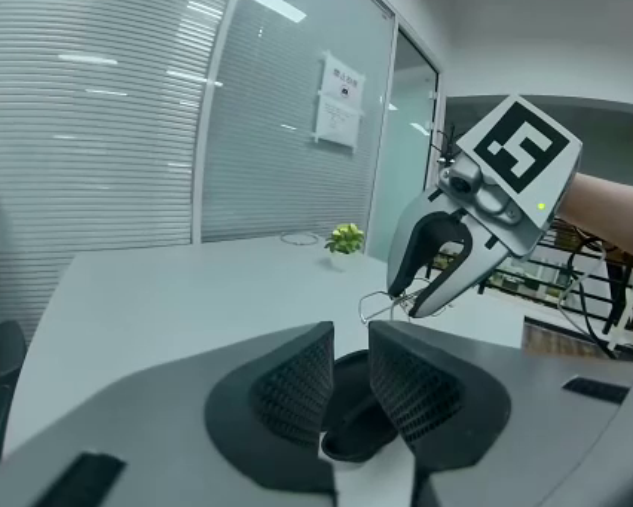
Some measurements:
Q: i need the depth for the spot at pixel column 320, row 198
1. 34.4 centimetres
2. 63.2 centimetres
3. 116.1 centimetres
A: 3
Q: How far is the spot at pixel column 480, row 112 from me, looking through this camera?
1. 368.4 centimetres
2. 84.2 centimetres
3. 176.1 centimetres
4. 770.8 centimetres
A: 3
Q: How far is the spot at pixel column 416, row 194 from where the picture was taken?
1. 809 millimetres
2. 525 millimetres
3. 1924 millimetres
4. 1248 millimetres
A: 3
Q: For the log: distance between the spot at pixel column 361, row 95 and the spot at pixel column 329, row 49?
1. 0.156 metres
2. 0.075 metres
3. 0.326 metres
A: 3
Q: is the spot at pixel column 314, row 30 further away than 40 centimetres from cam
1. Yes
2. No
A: 1
